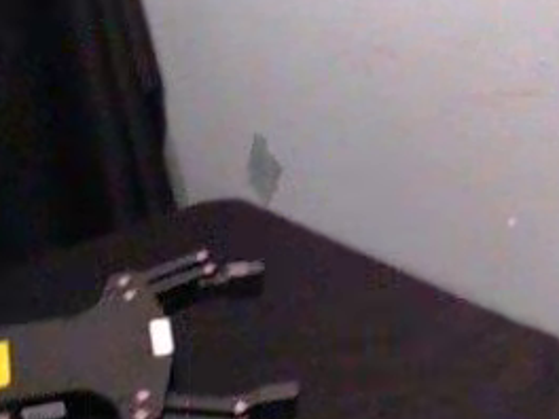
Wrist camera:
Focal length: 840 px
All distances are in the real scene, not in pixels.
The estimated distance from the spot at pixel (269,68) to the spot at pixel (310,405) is 35.1 centimeters.
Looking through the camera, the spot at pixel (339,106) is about 70.2 centimeters away.
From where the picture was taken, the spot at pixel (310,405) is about 53.7 centimeters away.
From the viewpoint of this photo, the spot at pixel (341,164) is 72.8 centimeters away.
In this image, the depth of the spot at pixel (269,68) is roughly 77.5 centimeters.
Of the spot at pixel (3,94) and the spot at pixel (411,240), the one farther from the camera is the spot at pixel (3,94).
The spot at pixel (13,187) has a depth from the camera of 98.9 centimeters.
